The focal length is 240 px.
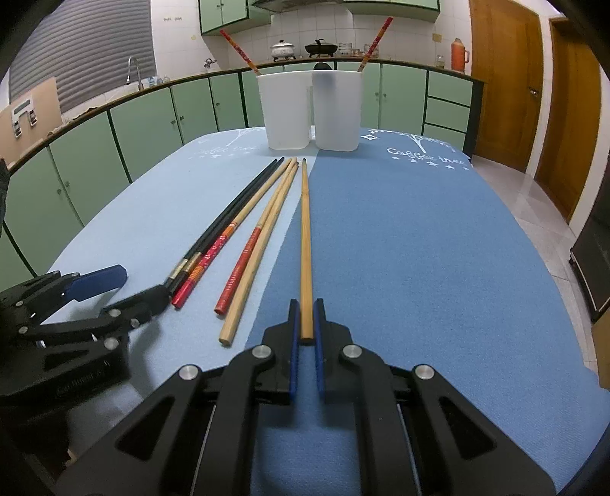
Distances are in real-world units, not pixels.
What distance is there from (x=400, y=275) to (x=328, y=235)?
2.51 inches

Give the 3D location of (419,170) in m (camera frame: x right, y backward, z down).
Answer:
(0.149, -0.269, -0.104)

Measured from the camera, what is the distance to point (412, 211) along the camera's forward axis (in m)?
0.202

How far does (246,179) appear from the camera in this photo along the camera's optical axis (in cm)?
26.7

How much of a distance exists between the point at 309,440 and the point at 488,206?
11.08 inches

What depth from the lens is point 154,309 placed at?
12.0cm

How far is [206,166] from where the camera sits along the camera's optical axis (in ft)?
1.042

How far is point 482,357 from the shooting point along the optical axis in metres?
0.095

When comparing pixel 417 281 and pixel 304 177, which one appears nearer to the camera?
pixel 417 281

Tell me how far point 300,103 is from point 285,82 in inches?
1.53

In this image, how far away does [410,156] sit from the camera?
0.307 metres

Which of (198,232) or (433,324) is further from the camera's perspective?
(198,232)

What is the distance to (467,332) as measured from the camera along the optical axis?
10.9 centimetres

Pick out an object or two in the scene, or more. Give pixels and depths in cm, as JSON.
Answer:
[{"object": "lone bamboo chopstick", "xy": [305, 236], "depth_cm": 17.4}, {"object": "plain bamboo chopstick", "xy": [253, 267], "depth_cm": 15.4}, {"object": "red-ended chopstick", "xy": [213, 252], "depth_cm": 16.8}]

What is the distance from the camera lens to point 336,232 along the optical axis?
183 mm

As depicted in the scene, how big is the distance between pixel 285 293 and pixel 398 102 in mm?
1936

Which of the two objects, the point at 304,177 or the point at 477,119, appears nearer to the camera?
the point at 304,177

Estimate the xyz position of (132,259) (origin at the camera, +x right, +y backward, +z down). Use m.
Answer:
(-0.161, -0.174, 0.009)
